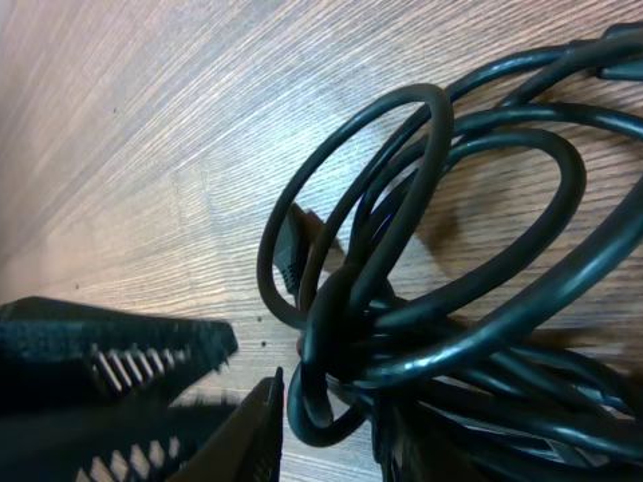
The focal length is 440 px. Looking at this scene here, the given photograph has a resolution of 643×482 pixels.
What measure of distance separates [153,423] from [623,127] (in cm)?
15.2

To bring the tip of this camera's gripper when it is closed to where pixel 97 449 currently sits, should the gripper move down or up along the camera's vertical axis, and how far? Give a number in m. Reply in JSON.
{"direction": "down", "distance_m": 0.018}

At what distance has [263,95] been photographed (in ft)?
0.756

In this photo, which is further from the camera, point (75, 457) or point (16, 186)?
point (16, 186)

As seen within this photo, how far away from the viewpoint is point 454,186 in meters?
0.162

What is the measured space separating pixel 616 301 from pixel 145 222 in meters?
0.308

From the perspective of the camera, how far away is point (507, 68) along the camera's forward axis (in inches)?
5.49

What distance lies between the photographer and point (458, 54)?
0.156m

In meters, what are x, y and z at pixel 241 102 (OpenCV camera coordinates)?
(-0.044, -0.077, 0.243)

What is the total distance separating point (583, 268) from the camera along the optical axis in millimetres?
61

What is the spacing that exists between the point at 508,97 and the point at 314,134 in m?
0.097

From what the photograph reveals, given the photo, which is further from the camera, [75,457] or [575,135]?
[575,135]

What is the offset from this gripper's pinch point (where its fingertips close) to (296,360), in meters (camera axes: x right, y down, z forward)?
(-0.016, 0.029, 0.137)

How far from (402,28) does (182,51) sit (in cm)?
16.7

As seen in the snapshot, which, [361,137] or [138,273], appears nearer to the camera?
[361,137]

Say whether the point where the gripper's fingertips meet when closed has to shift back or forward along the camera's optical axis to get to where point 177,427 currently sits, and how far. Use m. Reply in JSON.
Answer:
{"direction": "forward", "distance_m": 0.023}

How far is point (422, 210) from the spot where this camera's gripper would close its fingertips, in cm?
4.6

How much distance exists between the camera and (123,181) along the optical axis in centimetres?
35.6

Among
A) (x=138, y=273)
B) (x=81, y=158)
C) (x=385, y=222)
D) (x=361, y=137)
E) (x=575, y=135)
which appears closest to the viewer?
(x=575, y=135)

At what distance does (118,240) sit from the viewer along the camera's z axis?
14.69 inches

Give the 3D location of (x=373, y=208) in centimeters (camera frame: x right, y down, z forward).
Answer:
(2.0, -1.2, 16.4)

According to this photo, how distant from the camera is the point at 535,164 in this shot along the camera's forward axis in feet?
0.465

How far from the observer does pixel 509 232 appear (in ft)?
0.492

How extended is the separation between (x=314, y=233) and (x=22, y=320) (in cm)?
11.6

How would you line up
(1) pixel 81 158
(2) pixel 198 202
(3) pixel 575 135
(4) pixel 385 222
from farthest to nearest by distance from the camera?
1. (1) pixel 81 158
2. (2) pixel 198 202
3. (4) pixel 385 222
4. (3) pixel 575 135

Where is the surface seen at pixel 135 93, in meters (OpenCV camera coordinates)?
(-0.139, -0.111, 0.328)

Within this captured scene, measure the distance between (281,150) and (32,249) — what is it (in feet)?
1.574
